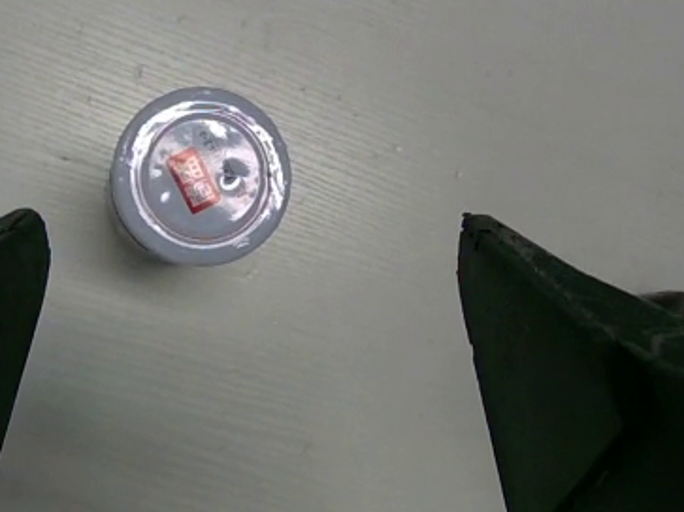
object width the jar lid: 0.060 meters
